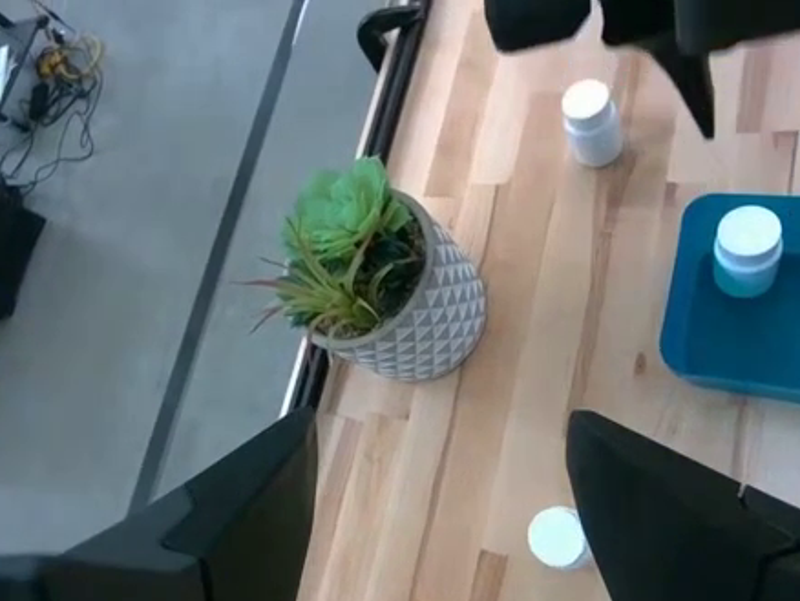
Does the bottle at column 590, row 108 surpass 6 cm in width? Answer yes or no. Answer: No
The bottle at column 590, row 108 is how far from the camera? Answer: Approx. 45.7 cm
